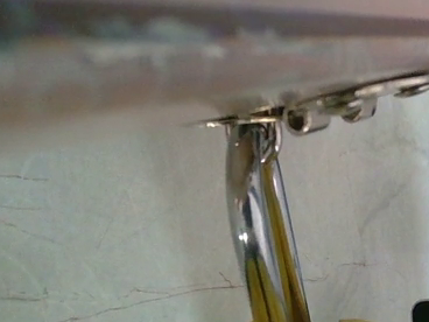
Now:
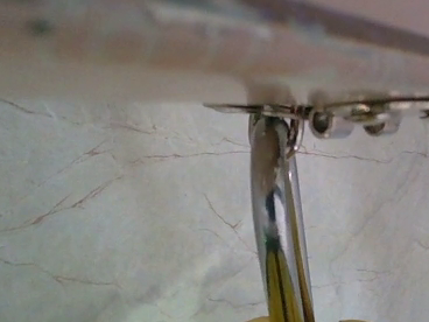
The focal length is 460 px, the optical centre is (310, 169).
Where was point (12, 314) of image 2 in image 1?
out of view
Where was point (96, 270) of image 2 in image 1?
out of view
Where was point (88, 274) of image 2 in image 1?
out of view
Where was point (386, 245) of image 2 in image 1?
out of view
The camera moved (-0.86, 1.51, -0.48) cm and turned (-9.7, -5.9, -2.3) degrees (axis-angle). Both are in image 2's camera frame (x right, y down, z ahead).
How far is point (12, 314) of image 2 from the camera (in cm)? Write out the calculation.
Match in image 1: out of view, so can't triangulate
Depth: about 9.5 cm
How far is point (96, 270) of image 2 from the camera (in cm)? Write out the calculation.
Match in image 1: out of view, so can't triangulate
Depth: about 10.8 cm
